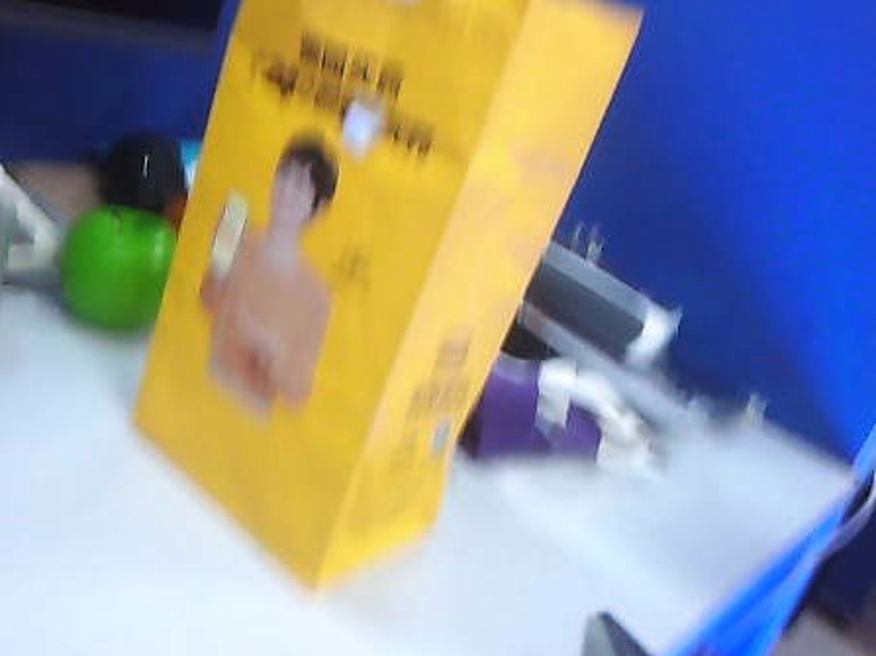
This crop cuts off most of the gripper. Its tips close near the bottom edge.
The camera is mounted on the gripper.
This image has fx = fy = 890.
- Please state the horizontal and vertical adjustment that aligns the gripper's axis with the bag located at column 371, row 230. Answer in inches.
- right by 1.0 inches and down by 3.4 inches
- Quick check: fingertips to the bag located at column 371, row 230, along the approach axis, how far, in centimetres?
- 27.1 centimetres
